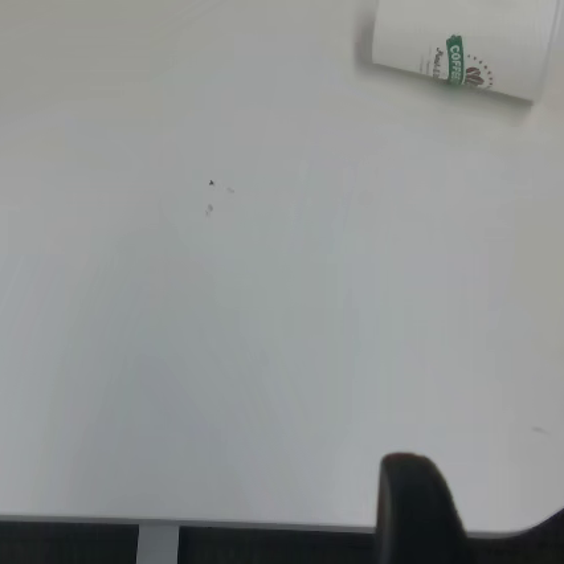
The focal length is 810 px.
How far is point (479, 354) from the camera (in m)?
0.52
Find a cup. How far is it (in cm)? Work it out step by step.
Location: (489, 45)
Edges: (372, 50), (548, 50)
Size in pixels = 548 - 372 = 176 px
Physical size ≈ 12.4 cm
Depth = focal length × physical size / size in pixels = 810 × 12.4 / 176 = 57.1 cm
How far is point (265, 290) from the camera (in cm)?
53.6
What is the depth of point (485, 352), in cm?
51.6
